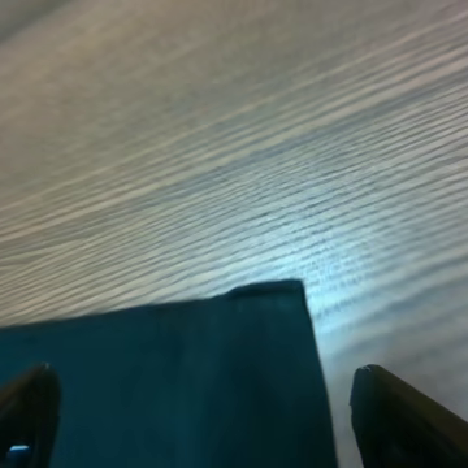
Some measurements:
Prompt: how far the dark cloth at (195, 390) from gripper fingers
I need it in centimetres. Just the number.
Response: 12.3

